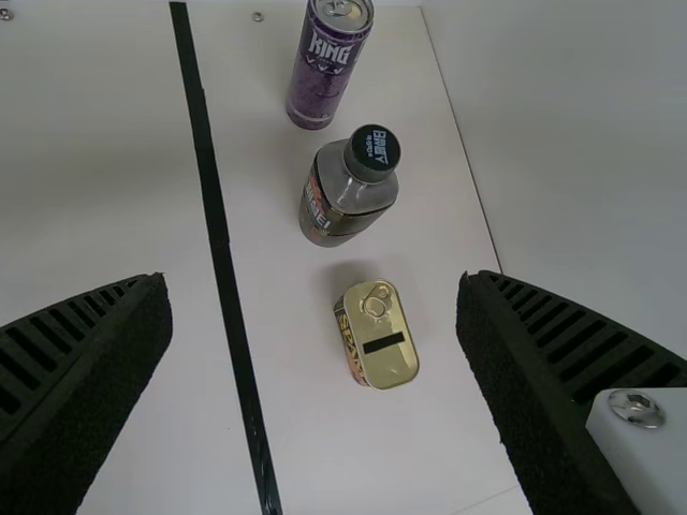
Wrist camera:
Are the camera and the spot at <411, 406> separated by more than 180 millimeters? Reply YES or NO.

YES

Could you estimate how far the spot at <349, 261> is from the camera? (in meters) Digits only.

0.455

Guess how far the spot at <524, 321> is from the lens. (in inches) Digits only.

3.3

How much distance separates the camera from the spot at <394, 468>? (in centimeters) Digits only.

41.2

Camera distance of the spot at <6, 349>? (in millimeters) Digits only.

74

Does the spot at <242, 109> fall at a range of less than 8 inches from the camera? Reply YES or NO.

NO

